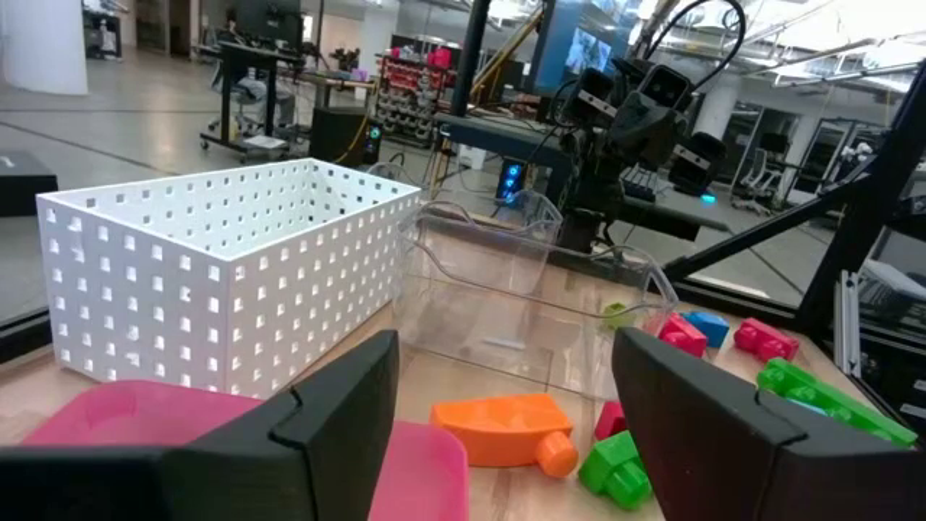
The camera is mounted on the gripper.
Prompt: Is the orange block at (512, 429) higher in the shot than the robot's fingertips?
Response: no

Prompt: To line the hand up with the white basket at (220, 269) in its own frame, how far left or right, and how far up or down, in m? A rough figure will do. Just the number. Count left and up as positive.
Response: +0.15, -0.04

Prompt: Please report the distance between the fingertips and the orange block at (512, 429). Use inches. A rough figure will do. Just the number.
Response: 9

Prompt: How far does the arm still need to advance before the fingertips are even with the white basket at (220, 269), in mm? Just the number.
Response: 146

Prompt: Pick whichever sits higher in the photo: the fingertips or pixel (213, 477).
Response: the fingertips

